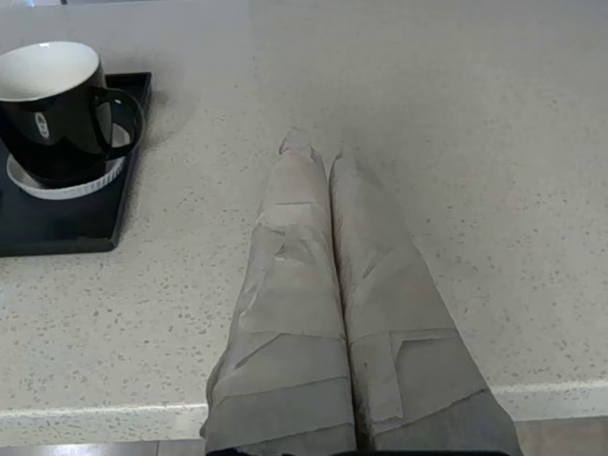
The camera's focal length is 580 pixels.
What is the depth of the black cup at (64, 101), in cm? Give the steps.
Real size ≈ 9.0 cm
Endpoints: (8, 149), (102, 71)
Size in pixels = √((102 - 8)² + (149 - 71)²) = 122 px
Distance from the camera = focal length × real size / size in pixels = 580 × 9.0 / 122 = 42.8 cm
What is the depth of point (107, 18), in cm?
66.1
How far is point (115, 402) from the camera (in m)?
0.33
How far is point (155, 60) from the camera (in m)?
0.59
